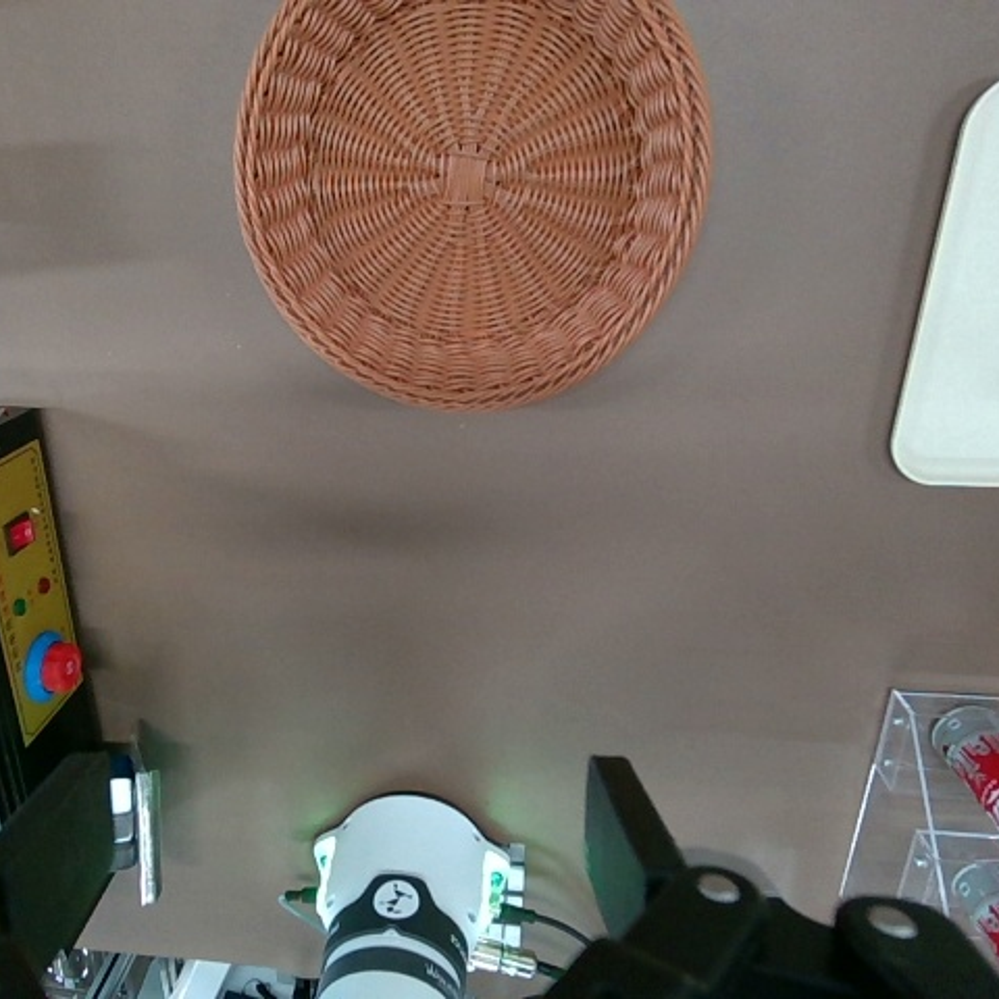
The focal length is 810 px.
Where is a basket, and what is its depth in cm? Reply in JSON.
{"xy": [473, 182], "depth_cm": 54.1}
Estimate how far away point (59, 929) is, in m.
0.127
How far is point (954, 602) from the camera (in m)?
0.623
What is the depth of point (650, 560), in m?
0.640
